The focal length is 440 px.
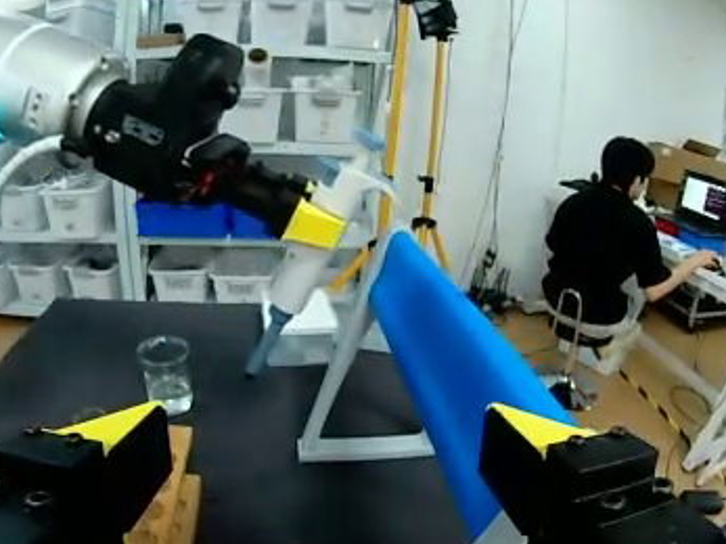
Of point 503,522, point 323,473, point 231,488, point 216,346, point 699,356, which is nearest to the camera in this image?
point 503,522

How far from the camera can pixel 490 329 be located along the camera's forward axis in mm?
221

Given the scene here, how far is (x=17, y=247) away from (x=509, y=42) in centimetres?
313.1

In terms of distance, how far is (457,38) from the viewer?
2.24 metres

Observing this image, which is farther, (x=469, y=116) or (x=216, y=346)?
(x=469, y=116)

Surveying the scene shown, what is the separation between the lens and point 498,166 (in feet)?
8.31

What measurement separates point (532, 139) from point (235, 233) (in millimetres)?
1894

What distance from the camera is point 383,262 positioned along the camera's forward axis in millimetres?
381

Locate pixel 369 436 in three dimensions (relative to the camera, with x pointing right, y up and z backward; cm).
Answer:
(1.0, -19.8, -50.8)

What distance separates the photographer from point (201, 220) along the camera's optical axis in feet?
5.85

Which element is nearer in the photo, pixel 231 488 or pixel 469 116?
pixel 231 488

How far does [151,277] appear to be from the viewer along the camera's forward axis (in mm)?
2027

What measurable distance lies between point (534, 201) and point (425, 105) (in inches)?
38.45

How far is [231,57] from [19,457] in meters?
0.27

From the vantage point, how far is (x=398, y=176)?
8.016ft

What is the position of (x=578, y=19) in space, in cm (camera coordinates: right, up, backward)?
(146.0, 162.9, -231.5)

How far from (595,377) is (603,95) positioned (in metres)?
1.87

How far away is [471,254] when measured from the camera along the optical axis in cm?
273.3

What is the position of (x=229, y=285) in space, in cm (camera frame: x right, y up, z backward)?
(-61.7, -6.5, -197.9)

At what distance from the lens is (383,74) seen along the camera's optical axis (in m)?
2.10

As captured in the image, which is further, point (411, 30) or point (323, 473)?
point (411, 30)

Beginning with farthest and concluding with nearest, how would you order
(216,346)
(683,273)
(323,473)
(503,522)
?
(683,273)
(216,346)
(323,473)
(503,522)

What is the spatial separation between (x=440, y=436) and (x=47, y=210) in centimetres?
201.6
